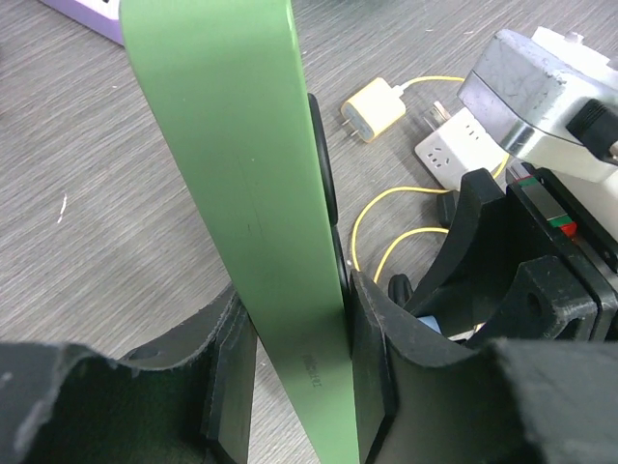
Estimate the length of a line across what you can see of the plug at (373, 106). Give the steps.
Actual span ≈ 4.0 cm
Edges: (361, 90), (388, 125)
Span in pixels = √((388 − 361)² + (125 − 90)²) = 44 px
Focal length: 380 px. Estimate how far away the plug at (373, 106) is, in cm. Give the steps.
Distance from the camera = focal length × actual span ÷ span in pixels = 380 × 4.0 ÷ 44 = 34.5 cm
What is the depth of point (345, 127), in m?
0.362
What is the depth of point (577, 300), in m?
0.113
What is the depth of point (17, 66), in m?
0.305
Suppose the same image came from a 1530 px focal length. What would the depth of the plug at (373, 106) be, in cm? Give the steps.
Distance from the camera = focal length × actual span ÷ span in pixels = 1530 × 4.0 ÷ 44 = 139.1 cm
